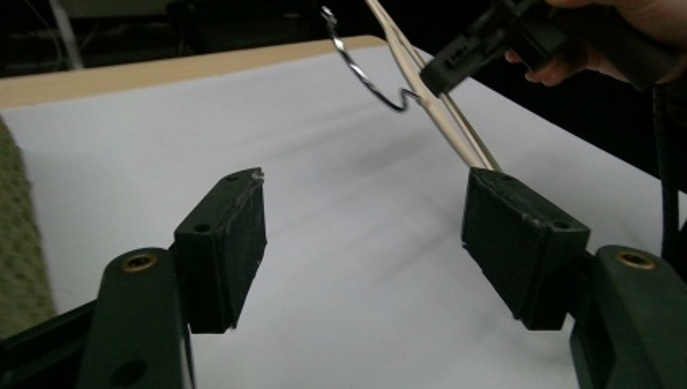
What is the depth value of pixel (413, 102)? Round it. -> 51 centimetres.
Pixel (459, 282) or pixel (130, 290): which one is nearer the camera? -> Pixel (130, 290).
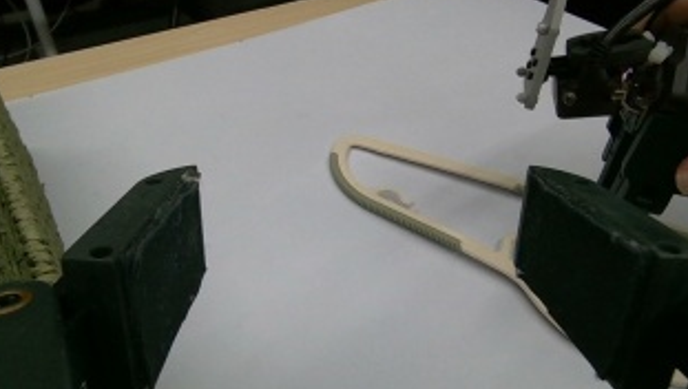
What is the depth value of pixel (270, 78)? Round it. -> 44 centimetres.
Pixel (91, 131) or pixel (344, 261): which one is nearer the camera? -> Pixel (344, 261).
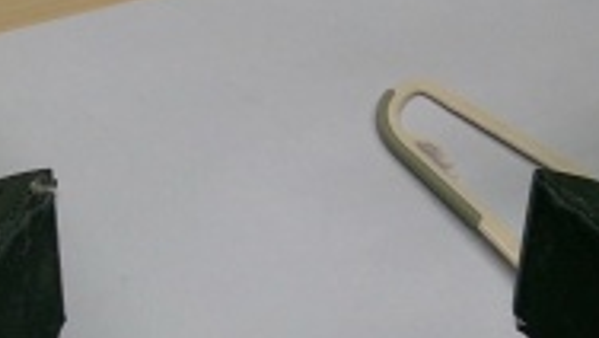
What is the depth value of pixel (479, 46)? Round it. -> 50 centimetres.
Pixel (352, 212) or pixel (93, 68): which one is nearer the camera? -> Pixel (352, 212).
